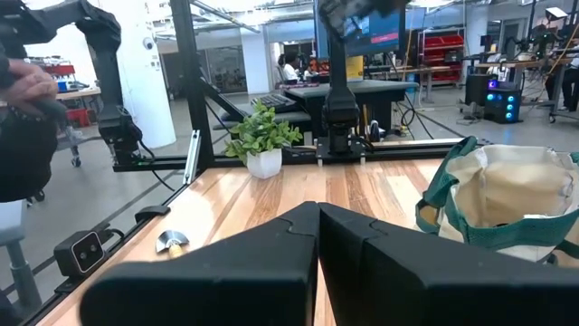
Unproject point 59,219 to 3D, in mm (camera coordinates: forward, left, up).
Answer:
(2386, 1893, -445)

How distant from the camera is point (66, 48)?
3477mm

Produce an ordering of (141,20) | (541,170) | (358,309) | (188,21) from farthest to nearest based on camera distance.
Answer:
(141,20) → (188,21) → (541,170) → (358,309)

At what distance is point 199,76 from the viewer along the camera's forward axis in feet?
2.423

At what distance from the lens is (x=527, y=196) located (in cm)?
30.7

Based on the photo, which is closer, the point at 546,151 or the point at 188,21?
the point at 546,151

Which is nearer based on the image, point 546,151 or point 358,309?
point 358,309

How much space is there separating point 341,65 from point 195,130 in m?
0.408

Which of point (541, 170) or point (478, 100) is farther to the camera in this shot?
point (478, 100)

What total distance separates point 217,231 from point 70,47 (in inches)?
165.49

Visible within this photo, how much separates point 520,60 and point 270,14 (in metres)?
3.587

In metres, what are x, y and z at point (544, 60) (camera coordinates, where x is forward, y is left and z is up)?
(3.966, -3.467, 1.432)

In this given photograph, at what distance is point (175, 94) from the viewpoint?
4.094 m

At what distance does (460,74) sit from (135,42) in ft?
15.268

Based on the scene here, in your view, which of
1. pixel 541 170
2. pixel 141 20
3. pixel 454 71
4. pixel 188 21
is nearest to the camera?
pixel 541 170

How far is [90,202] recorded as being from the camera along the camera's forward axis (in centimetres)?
268.2

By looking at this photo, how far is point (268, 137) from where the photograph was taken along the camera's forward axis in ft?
2.141

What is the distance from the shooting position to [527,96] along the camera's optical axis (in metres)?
4.340

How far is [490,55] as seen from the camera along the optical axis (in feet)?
14.284

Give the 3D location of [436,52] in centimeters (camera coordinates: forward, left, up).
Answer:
(453.2, -228.1, 174.6)

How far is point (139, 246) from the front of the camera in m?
0.459

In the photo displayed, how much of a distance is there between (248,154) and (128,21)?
357.8 cm

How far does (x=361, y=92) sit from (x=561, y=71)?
4424 mm
